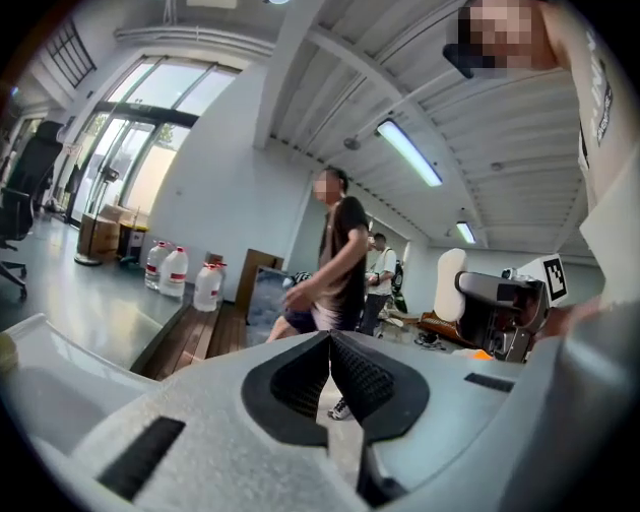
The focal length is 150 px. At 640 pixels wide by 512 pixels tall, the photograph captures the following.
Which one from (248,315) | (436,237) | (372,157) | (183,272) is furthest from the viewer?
(436,237)

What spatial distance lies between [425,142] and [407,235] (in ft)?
9.465

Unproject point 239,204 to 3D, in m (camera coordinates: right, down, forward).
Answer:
(-1.299, -0.823, 2.252)

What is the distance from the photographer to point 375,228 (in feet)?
11.608

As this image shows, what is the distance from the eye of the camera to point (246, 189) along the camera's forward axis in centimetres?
227.1

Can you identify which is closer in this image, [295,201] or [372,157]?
[372,157]

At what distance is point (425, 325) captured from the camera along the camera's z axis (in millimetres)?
3717

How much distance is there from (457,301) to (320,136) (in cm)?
266.0

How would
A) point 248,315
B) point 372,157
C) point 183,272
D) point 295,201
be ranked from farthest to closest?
point 295,201, point 372,157, point 248,315, point 183,272

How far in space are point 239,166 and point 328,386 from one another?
3.208 metres

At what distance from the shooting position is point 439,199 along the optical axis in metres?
2.448

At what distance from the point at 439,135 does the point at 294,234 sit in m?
2.564

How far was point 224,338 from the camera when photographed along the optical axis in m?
1.335

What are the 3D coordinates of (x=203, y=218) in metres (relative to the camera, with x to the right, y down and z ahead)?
(-1.791, -0.569, 2.025)

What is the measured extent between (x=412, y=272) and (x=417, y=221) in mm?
1525

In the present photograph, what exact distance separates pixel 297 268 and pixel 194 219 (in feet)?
6.215

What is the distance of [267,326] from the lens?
2.000 m

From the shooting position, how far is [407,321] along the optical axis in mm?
3828

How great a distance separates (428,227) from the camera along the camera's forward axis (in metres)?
3.773

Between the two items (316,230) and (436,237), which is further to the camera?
(436,237)

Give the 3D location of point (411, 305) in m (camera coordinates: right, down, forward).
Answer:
(2.885, 1.561, 4.279)

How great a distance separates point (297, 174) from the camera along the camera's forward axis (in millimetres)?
2624

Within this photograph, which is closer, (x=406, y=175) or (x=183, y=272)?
(x=183, y=272)
